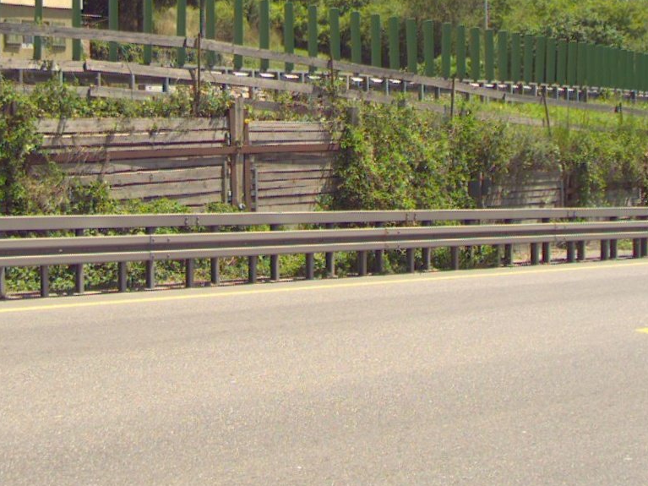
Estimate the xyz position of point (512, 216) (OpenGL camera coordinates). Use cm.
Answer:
(357, 52, -1742)

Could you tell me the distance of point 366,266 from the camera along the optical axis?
12831 mm

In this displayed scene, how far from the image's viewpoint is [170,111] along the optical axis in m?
11.7

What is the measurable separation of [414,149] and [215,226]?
4.43m

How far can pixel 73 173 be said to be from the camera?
10.6m

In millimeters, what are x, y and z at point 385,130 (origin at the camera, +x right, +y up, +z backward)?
(1018, 1863, -14758)

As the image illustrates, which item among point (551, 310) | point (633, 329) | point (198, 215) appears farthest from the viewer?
point (198, 215)

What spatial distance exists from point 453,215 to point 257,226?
461 centimetres

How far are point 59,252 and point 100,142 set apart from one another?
2.13 meters

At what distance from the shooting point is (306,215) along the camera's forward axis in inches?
471

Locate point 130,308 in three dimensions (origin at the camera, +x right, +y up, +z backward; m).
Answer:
(-1.97, -0.65, -8.37)

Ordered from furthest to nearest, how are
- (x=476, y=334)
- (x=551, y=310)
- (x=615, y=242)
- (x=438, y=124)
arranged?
(x=615, y=242) → (x=438, y=124) → (x=551, y=310) → (x=476, y=334)

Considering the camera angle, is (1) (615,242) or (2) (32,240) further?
(1) (615,242)

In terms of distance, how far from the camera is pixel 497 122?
16831 mm

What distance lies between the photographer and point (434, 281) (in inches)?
460

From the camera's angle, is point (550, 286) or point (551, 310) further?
point (550, 286)

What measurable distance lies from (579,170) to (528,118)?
165 cm

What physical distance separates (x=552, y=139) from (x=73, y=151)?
10.8m

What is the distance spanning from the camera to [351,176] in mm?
13808

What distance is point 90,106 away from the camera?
10854mm

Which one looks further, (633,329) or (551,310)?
(551,310)

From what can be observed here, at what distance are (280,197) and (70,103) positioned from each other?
3786 millimetres

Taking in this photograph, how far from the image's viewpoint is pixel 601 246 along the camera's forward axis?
17.1 m
